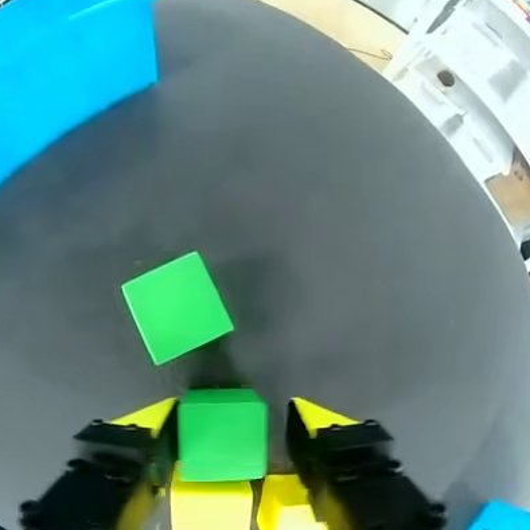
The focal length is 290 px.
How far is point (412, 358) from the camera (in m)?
0.124
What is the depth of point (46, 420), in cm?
10.0
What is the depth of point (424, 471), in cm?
11.7
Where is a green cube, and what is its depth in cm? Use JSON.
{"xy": [174, 301], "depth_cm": 8.8}
